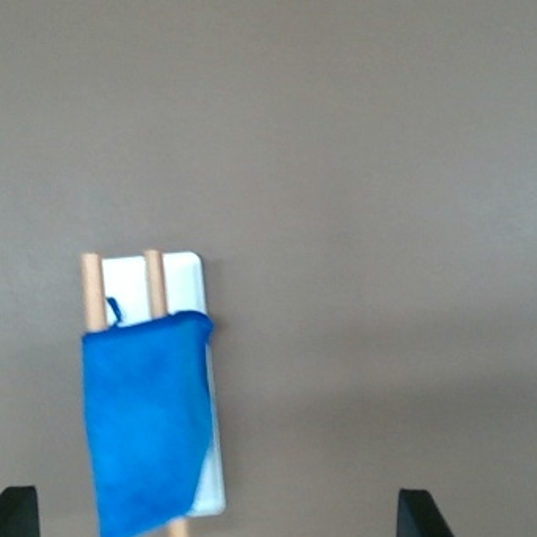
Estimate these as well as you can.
Input: Measure the straight-line distance from the towel at pixel [149, 421] to the rods at pixel [90, 291]. (in centimetres) Just the number.
Output: 10.4
Input: Sanity check: how long is the towel at pixel [149, 421] really, in centimetres? Just the number.
Output: 15.1
Input: From the camera, how far is the rods at pixel [90, 291], in centimetres? Just the number.
Output: 43.0
